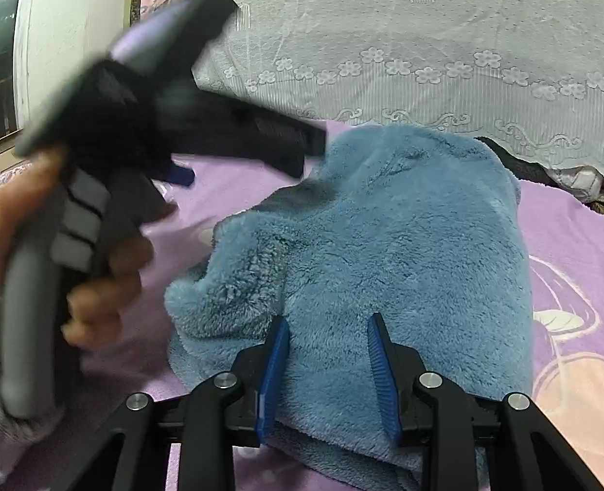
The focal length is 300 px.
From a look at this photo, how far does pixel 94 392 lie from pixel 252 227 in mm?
132

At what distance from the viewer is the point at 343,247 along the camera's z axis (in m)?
0.126

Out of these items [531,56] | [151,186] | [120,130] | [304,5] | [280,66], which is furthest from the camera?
[280,66]

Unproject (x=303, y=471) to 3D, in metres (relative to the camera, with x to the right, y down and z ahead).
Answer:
(-0.002, 0.103, 0.109)

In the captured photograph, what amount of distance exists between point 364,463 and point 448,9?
63.7 cm

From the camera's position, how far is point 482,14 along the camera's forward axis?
34.2 centimetres

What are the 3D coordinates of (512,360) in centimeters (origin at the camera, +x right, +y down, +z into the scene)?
(7.5, 4.2, 8.3)

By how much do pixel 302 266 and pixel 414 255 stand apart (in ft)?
0.152

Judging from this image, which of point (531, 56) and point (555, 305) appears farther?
point (531, 56)

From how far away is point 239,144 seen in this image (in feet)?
0.400

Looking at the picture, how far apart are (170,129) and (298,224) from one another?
0.068 meters

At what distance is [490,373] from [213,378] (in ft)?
0.292

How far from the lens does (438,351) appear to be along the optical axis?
0.091 m

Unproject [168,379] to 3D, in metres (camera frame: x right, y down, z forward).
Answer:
(-0.072, 0.070, 0.137)

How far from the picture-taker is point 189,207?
0.304 metres

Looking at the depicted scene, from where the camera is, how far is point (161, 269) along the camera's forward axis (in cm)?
21.6

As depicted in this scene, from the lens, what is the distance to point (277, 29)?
57.4 centimetres

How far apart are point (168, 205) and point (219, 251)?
5.2 centimetres

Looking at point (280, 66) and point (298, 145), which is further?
point (280, 66)

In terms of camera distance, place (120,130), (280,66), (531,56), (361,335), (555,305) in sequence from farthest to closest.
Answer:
(280,66) → (531,56) → (555,305) → (361,335) → (120,130)

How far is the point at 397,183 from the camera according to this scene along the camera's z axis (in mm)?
147

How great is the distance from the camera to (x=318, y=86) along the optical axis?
60.5 cm

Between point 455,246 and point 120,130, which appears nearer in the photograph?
point 120,130
